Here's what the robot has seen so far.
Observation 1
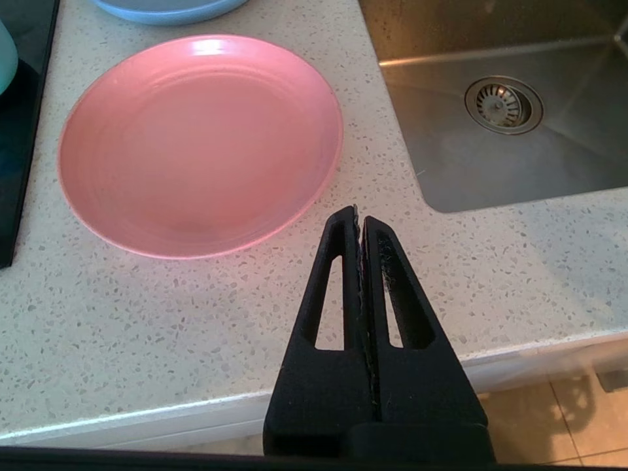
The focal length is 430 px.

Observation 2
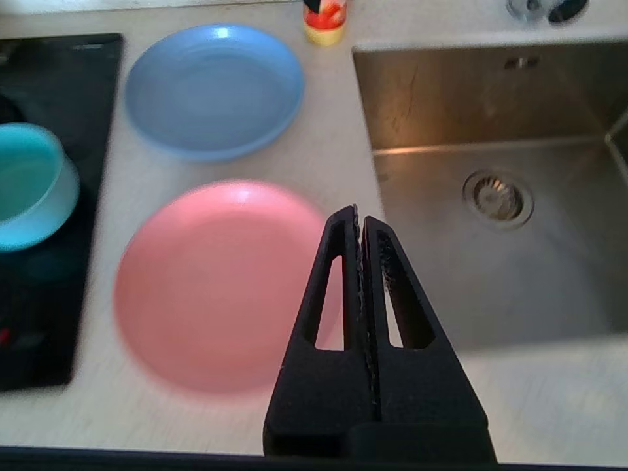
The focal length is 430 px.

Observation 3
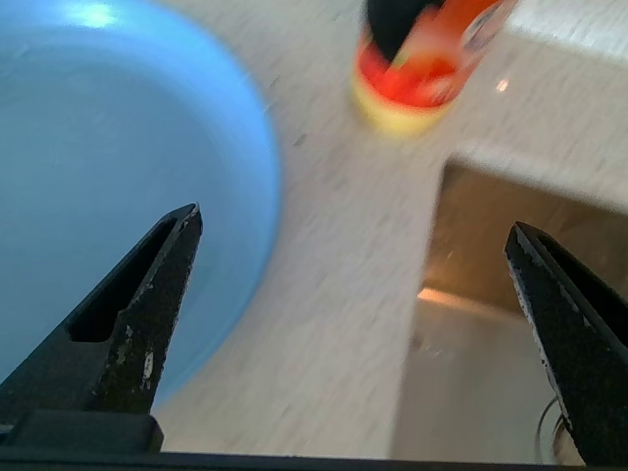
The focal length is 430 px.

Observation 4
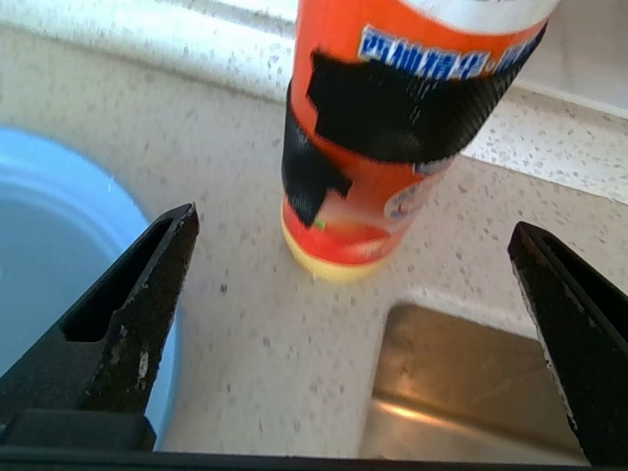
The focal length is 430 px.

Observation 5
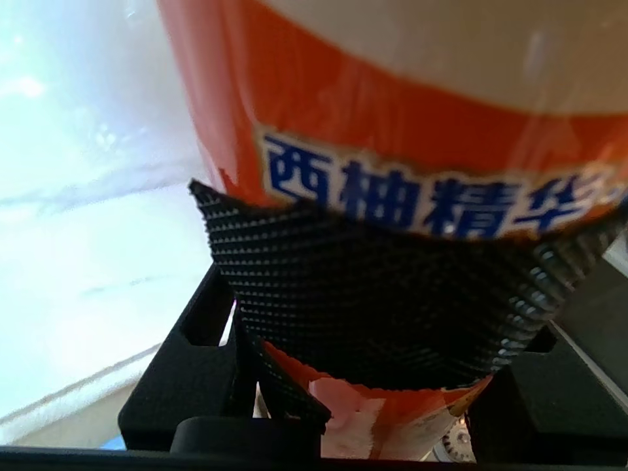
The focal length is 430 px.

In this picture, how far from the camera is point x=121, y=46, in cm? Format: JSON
{"value_cm": 35.3}
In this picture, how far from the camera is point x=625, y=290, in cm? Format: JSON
{"value_cm": 56.7}
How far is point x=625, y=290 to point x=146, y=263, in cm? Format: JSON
{"value_cm": 62.0}
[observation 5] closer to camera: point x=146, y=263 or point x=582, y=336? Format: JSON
{"value": "point x=146, y=263"}
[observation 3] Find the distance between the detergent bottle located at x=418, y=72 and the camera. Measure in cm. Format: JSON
{"value_cm": 18.3}
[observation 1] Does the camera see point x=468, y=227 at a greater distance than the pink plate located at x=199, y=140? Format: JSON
{"value": false}
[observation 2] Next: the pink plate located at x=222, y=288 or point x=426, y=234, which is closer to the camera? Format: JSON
{"value": "pink plate located at x=222, y=288"}
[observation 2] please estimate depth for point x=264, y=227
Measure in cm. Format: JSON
{"value_cm": 41.3}
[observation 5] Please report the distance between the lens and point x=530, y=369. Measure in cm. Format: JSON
{"value_cm": 8.3}
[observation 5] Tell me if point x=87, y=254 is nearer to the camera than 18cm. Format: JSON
{"value": false}
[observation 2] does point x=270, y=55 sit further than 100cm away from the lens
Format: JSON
{"value": false}
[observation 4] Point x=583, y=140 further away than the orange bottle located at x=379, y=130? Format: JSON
{"value": true}
